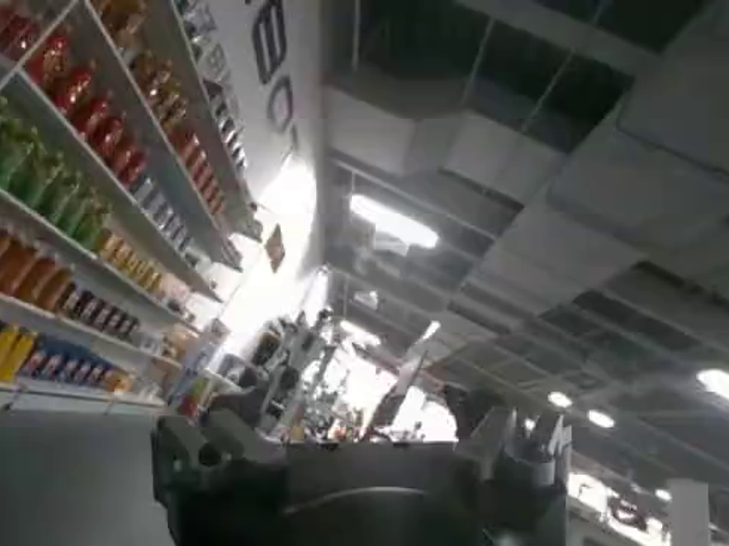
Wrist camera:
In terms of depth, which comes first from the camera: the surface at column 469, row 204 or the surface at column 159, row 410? The closer one is the surface at column 159, row 410.
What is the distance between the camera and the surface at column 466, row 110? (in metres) It's about 4.77m away.
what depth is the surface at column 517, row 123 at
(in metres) Estimated at 4.65m.
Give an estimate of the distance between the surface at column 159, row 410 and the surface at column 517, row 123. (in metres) Roughly 4.21m in a straight line.
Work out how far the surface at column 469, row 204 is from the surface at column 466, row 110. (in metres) Just about 1.72m.
